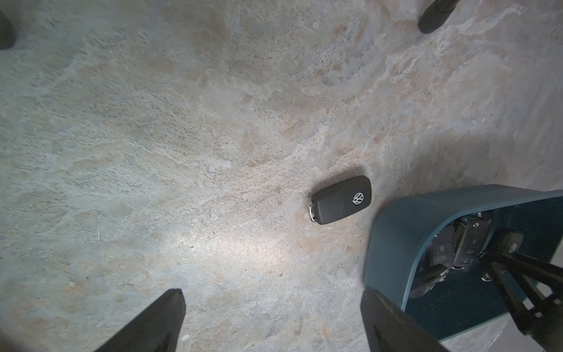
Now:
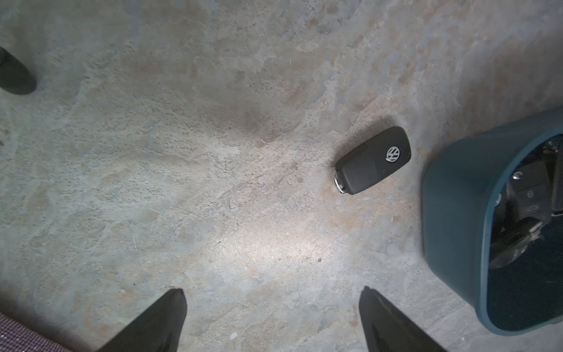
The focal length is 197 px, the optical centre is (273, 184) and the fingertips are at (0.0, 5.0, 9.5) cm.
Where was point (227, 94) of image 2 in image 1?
[231, 112]
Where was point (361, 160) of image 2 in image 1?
[334, 198]
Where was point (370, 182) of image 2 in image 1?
[336, 217]
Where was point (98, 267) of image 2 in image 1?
[47, 255]
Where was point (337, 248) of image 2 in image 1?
[298, 267]
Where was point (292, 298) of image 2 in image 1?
[250, 306]
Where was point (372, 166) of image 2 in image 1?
[341, 205]
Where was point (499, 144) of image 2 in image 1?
[431, 209]
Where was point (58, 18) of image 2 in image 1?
out of view
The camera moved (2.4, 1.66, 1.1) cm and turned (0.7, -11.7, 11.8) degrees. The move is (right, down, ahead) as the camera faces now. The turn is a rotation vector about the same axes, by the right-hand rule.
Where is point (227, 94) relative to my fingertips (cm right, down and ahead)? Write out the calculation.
In image 1: (231, 112)
Lens distortion: small
With the camera's turn undone = (231, 112) rotated by (-0.7, 11.7, -11.8) degrees = (259, 122)
Parallax in x = 259 − 227 = 32 px
Pixels from centre = 259 − 273 = -14 px
Depth = (focal length × move right − pixels from centre × move ahead) ÷ parallax = (197 × 2.4 − (-14) × 1.1) ÷ 32 = (472.8 − (-15.4)) ÷ 32 = 488.2 ÷ 32 = 15.3 cm
Right of the camera ≈ -3.6 cm
Down from the camera ≈ -6.5 cm
Offset = (right, down, depth) − fingertips = (-3.6, -6.5, 15.3) − (0.0, 5.0, 9.5) = (-3.6, -11.5, 5.8) cm
Between the fingers? no
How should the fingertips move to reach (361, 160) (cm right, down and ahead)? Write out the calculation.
In image 1: (334, 198)
Lens distortion: small
With the camera's turn undone = (334, 198) rotated by (-0.7, 11.7, -11.8) degrees = (384, 183)
Parallax in x = 384 − 361 = 23 px
Pixels from centre = 384 − 273 = 111 px
Depth = (focal length × move right − pixels from centre × move ahead) ÷ parallax = (197 × 2.4 − 111 × 1.1) ÷ 23 = (472.8 − 122.1) ÷ 23 = 350.7 ÷ 23 = 15.2 cm
Right of the camera ≈ 6.8 cm
Down from the camera ≈ -1.7 cm
Offset = (right, down, depth) − fingertips = (6.8, -1.7, 15.2) − (0.0, 5.0, 9.5) = (6.8, -6.7, 5.7) cm
Between the fingers? no
